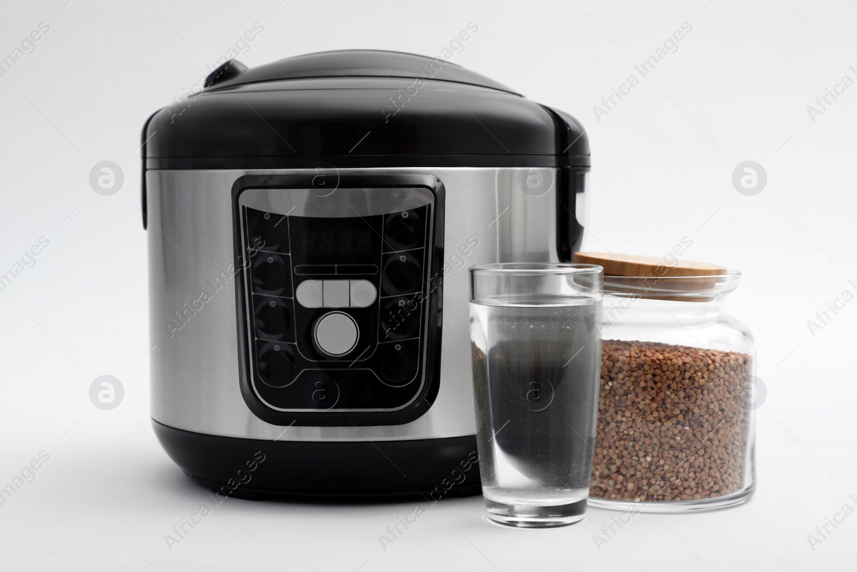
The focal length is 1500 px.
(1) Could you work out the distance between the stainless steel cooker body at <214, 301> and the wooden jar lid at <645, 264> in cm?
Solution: 26.3
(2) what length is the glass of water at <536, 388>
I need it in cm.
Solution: 15.1
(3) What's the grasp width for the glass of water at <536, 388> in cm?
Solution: 7.0
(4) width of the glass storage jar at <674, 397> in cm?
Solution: 9.7
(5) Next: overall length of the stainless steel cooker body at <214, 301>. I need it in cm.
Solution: 25.1
